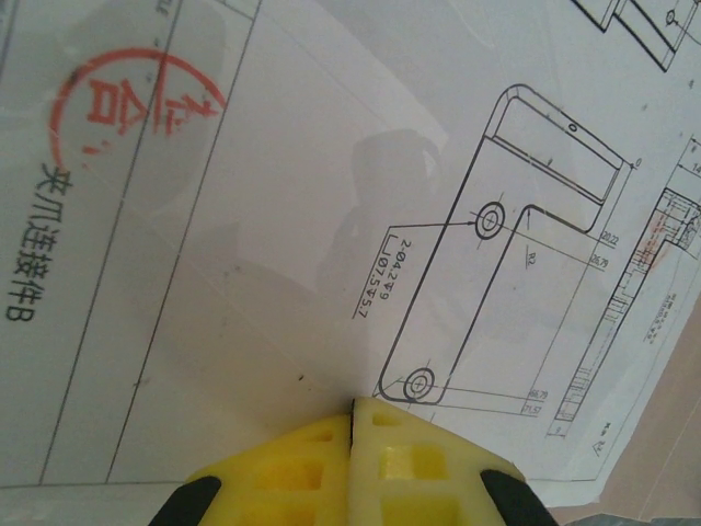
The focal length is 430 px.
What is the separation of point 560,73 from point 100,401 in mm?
119

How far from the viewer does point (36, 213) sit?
6.6cm

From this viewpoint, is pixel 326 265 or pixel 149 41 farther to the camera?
pixel 326 265

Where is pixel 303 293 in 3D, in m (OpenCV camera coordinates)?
(-0.009, 0.006, 0.089)

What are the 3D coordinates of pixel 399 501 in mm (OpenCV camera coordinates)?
(8, 36, 66)

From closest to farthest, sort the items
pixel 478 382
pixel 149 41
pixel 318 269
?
pixel 149 41, pixel 318 269, pixel 478 382

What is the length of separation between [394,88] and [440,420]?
0.282ft

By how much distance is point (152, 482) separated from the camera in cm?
8.8

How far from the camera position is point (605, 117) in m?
0.108

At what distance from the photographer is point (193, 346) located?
0.083 m

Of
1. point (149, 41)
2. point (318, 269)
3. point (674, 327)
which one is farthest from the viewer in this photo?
point (674, 327)

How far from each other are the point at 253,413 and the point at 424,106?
74 mm

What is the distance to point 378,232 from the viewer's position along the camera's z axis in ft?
0.300

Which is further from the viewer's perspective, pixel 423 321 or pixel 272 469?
pixel 423 321

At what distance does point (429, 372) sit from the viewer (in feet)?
0.363

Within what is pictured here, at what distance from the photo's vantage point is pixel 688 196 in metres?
0.131

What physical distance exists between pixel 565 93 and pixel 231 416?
0.346ft

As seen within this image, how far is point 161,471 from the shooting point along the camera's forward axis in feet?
0.290

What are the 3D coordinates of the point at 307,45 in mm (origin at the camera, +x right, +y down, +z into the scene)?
(-7, -38, 74)

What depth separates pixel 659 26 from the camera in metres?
0.099

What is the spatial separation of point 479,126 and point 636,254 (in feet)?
0.249

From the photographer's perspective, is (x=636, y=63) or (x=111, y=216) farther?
(x=636, y=63)

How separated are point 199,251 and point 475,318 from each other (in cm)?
7.1
